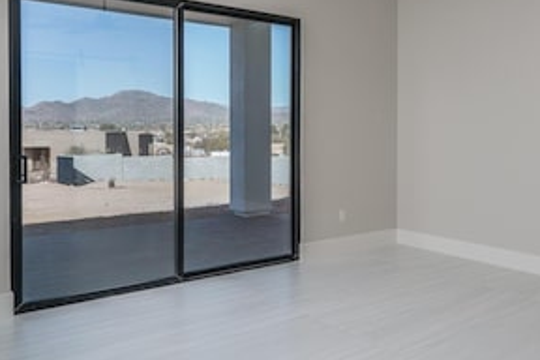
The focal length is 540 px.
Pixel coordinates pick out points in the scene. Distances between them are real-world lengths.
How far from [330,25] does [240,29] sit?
94 cm

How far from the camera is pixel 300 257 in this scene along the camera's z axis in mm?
5591

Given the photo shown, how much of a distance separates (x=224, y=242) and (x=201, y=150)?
4.25 feet

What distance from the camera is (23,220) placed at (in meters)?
4.50

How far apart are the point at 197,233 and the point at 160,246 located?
624mm

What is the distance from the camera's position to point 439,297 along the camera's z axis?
4.15m

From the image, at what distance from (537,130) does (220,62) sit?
10.1 ft

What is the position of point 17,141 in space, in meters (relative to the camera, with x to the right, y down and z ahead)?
(-1.72, -0.30, 4.39)

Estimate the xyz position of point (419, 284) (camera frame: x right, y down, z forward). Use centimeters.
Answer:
(129, 89, 453)

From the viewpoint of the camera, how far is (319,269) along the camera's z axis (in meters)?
5.24

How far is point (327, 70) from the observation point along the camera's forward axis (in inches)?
222

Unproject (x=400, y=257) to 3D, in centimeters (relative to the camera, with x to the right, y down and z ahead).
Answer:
(137, 80, 547)

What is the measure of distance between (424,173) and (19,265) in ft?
12.4

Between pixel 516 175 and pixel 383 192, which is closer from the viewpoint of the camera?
pixel 516 175

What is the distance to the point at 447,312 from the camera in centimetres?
381

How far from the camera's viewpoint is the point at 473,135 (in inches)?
207

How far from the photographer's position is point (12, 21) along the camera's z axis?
4294 mm

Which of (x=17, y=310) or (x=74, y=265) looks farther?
(x=74, y=265)

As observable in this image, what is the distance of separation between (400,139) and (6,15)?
390cm

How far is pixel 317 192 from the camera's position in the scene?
5699 millimetres

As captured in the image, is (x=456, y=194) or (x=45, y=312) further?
(x=456, y=194)
